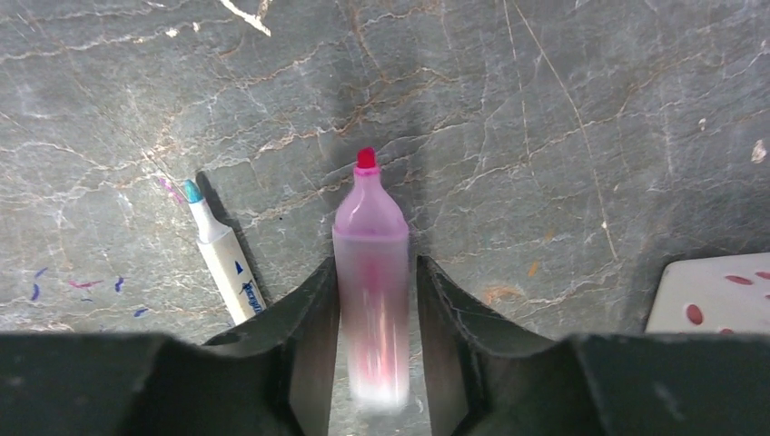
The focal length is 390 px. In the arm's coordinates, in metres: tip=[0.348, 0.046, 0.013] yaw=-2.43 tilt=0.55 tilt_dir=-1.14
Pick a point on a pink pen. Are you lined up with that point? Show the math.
Pink pen: at (370, 232)
Going straight down, the gripper lands at: (378, 263)
Error right in the picture ≈ -0.005 m
Error up in the picture ≈ 0.020 m
Picture right, in the arm's axes = (cos(yaw), sin(yaw)) = (cos(-2.43), sin(-2.43)) = (-0.757, -0.653)
Picture up, in the arm's axes = (-sin(yaw), cos(yaw)) = (0.653, -0.757)
Move = error right × picture right + error up × picture up = -0.005 × (-0.757, -0.653) + 0.020 × (0.653, -0.757) = (0.017, -0.012) m
Target = tip + move = (0.348, 0.046) + (0.017, -0.012) = (0.365, 0.034) m
Distance to move = √(0.017² + (-0.012)²) = 0.021 m
Lined up (within 0.02 m)? 0.021 ≥ 0.02, so no
